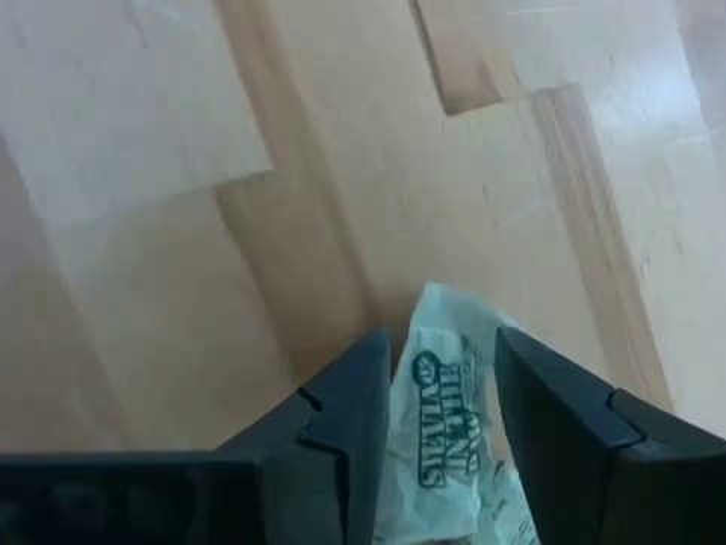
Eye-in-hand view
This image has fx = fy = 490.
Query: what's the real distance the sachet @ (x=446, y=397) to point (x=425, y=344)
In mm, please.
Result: 12 mm
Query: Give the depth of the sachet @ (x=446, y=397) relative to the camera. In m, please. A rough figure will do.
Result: 0.11 m
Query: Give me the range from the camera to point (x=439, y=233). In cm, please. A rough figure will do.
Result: 12 cm
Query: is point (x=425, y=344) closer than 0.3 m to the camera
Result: yes
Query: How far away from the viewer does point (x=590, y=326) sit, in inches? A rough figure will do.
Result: 5 in
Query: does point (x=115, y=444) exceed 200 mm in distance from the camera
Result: no
